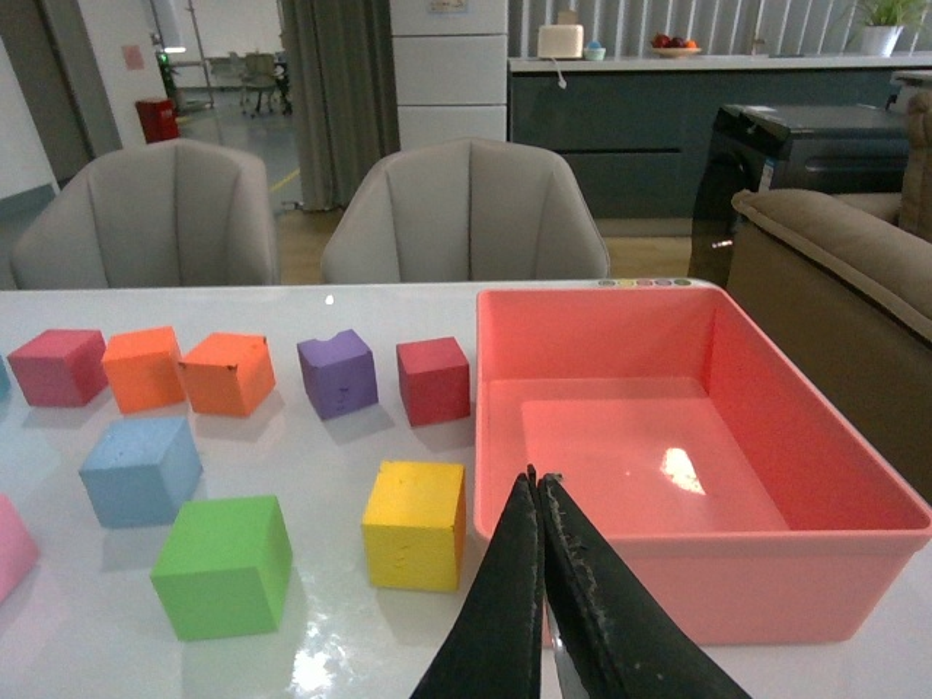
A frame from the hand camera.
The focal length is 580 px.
how far should the hand go to the side and up or down to be in front of the pink bin at (755, 513)
(1) 215 millimetres to the left, then 260 millimetres down
(2) 215 millimetres to the right, then 260 millimetres up
(3) 215 millimetres to the right, then 260 millimetres down
(4) 215 millimetres to the left, then 260 millimetres up
3
Is the blue block at (140, 472) located at the right of the gripper, in this picture?
(1) No
(2) Yes
1
After a 600 millimetres push forward along its pointing axis, is the end effector still shy of the blue block at (140, 472)?
(1) No
(2) Yes
1
How far is the pink bin at (755, 513) in front of your fingers, counting only the gripper's forward direction?
(1) 252 millimetres
(2) 138 millimetres
1
